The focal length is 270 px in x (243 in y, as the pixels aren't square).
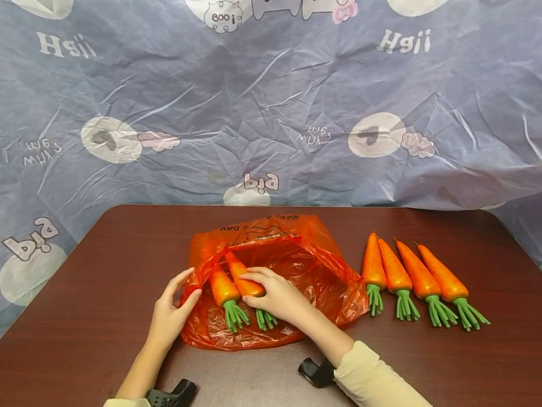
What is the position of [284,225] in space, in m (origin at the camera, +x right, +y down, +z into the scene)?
(0.029, 0.050, 0.550)

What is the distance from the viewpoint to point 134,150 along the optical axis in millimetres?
660

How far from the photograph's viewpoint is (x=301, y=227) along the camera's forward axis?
537mm

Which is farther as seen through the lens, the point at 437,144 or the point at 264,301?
the point at 437,144

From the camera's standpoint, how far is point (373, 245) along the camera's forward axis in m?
0.558

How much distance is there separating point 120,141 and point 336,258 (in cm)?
57.2

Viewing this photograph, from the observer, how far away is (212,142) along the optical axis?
0.648 meters

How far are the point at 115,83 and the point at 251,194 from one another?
41.8 cm

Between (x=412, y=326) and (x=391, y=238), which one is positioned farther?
(x=391, y=238)

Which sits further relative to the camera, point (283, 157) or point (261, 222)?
point (283, 157)

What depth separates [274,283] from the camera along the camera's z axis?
0.422 m

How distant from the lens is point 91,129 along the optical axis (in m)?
0.615

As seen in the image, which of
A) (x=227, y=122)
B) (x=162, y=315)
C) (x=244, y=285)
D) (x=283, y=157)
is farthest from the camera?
(x=283, y=157)

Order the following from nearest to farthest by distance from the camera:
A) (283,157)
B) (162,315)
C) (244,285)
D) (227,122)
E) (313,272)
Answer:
(162,315), (244,285), (313,272), (227,122), (283,157)

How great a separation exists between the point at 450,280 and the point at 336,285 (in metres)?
0.203

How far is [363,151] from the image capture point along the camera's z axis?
66.9 cm

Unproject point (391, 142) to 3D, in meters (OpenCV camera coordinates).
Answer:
(0.291, -0.163, 0.637)

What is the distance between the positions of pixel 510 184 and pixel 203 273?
548 millimetres

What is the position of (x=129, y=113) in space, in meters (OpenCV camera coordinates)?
(-0.309, -0.219, 0.589)

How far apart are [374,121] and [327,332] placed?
0.500 meters

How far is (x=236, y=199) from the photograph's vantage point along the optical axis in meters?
0.791

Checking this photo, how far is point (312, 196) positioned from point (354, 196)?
4.76 inches

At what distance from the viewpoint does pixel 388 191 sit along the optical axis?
2.296 ft
